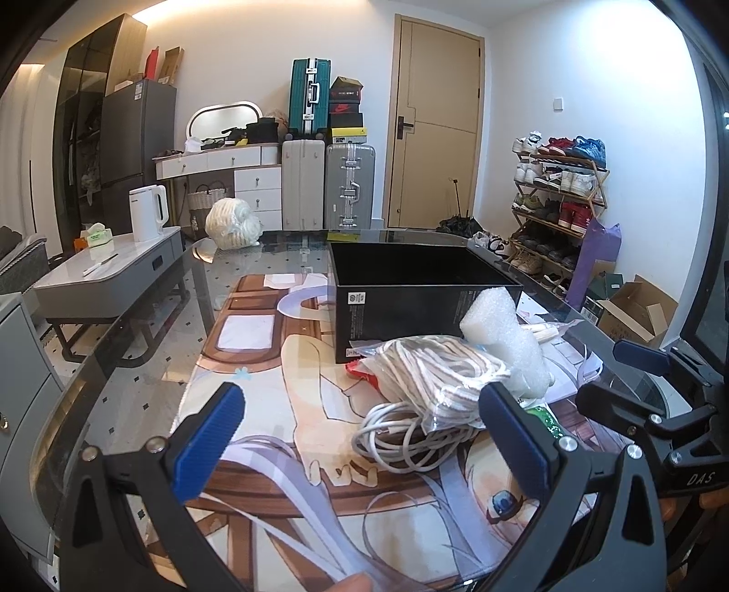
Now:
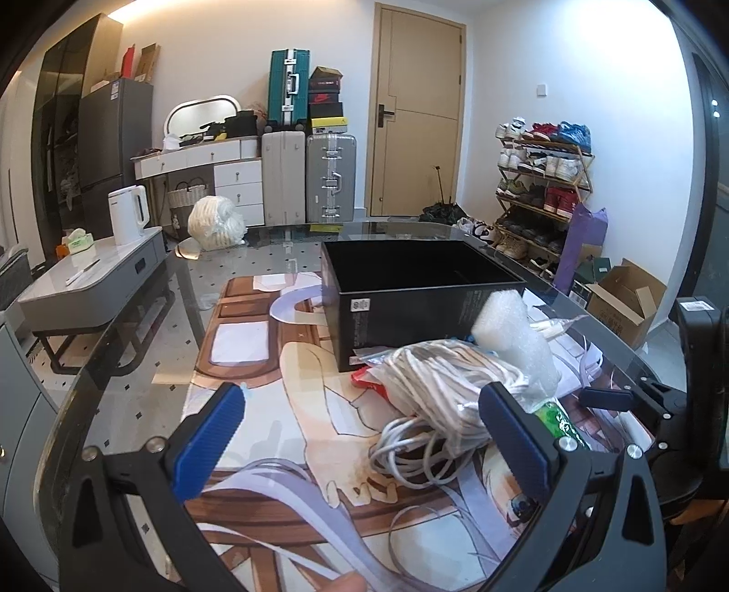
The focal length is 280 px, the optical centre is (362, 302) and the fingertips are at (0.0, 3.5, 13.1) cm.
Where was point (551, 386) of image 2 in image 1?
[540, 385]
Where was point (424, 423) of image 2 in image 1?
[407, 408]
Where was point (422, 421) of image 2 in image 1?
[405, 406]
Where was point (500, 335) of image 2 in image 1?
[485, 328]
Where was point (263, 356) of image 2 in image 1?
[266, 345]
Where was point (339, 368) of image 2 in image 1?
[336, 360]
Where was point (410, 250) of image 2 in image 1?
[412, 253]
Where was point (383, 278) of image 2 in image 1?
[384, 277]
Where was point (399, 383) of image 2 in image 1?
[387, 371]
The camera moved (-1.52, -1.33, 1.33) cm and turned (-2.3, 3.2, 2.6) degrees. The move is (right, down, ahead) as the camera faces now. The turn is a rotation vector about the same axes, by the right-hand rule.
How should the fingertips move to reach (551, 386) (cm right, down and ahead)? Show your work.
Same point in image 1: (540, 385)
Lens distortion: too large to triangulate
Depth ≈ 16.4 cm
Right of the camera ≈ 13.8 cm
Down from the camera ≈ 6.1 cm
From the fingertips = (right, down, depth) - fingertips = (13.8, 6.1, 16.4) - (0.0, 3.5, 13.1) = (13.8, 2.6, 3.3) cm
Is that point where the fingertips would close? no
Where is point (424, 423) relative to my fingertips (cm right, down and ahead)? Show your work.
Same point in image 1: (407, 408)
Lens distortion: too large to triangulate
Depth ≈ 14.3 cm
Right of the camera ≈ 3.5 cm
Down from the camera ≈ 6.7 cm
From the fingertips = (right, down, depth) - fingertips = (3.5, 6.7, 14.3) - (0.0, 3.5, 13.1) = (3.5, 3.2, 1.2) cm
Is that point where the fingertips would close? no
